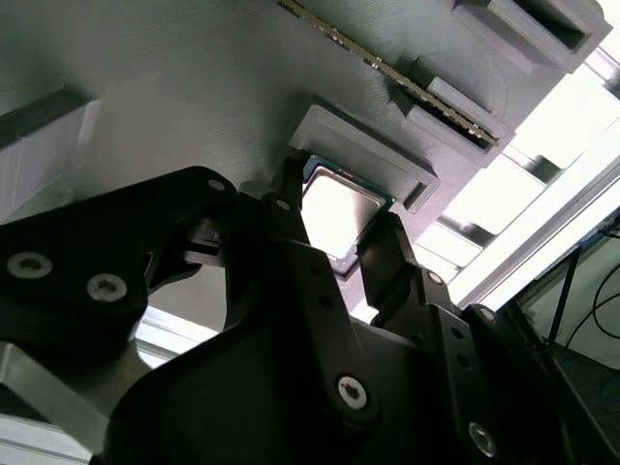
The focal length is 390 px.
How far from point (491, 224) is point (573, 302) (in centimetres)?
126.1

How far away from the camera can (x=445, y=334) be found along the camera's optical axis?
0.292 ft

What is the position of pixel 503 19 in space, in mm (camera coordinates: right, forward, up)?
(55, 106, 59)

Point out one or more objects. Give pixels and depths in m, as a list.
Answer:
- long memory stick [387, 73]: 0.113 m
- cpu [335, 209]: 0.148 m

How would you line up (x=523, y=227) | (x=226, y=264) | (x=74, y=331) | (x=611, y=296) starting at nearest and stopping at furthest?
(x=74, y=331) < (x=226, y=264) < (x=523, y=227) < (x=611, y=296)

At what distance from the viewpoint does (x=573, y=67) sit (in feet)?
0.368

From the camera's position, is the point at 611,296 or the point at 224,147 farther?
the point at 611,296

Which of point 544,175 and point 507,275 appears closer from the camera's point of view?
point 544,175

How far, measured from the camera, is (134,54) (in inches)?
5.22

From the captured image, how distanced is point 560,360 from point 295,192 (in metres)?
1.819

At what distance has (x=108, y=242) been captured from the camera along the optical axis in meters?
0.076

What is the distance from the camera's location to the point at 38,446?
0.292 metres

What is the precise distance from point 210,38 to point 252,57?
1.5cm

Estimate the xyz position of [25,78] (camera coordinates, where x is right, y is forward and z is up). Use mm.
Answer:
(-102, 137, 55)

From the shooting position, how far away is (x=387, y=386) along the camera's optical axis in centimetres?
7.5

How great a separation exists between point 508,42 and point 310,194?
84mm

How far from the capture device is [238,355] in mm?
70

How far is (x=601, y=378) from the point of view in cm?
160.7
